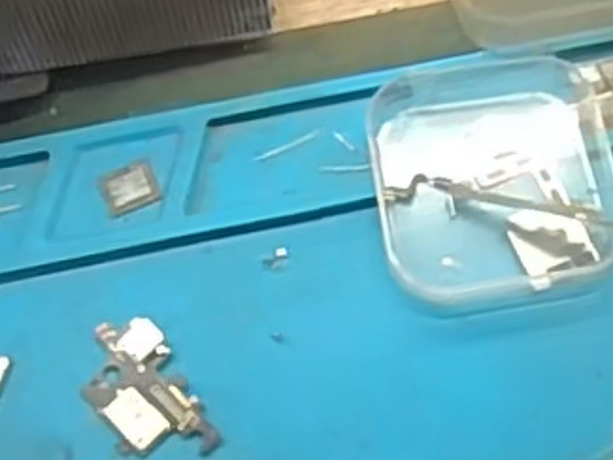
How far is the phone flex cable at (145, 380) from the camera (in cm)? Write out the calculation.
Edges: (131, 318), (206, 454)
Actual size ≈ 3.8 cm
Size in the image = sqrt((206 - 131)^2 + (454 - 318)^2) = 155 px
Focal length ≈ 1060 px
Depth = focal length * actual size / size in the image = 1060 * 3.8 / 155 = 26.0 cm
